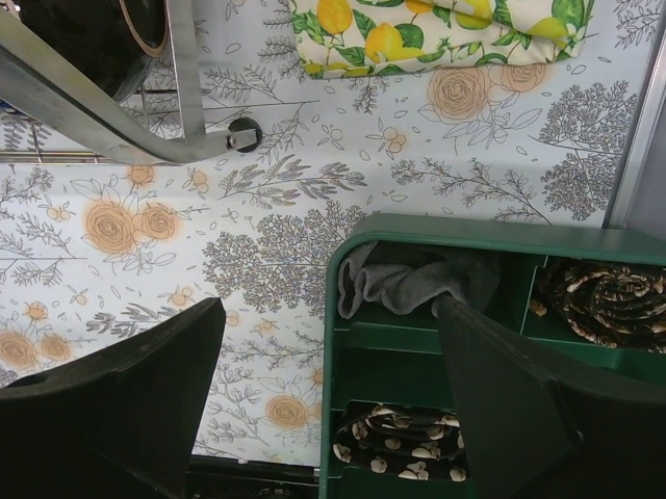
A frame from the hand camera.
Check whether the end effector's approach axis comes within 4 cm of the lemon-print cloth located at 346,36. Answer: yes
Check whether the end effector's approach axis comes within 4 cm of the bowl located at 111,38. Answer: no
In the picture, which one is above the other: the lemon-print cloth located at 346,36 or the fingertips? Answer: the lemon-print cloth located at 346,36
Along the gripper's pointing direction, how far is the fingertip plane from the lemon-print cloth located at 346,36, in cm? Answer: 16.9 cm
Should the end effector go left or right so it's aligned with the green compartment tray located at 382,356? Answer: right
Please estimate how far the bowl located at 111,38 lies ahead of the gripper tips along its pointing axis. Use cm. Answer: 10.4 cm
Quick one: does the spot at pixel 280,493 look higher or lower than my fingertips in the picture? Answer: lower
